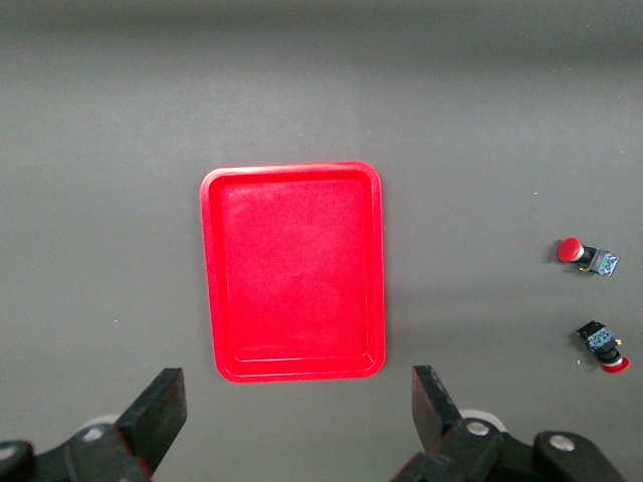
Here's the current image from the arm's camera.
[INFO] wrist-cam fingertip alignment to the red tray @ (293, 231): 3.8 cm to the left and 4.5 cm up
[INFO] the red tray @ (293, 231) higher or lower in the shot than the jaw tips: higher
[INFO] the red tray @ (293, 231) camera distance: 60.2 cm
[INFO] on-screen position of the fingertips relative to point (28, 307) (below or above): below
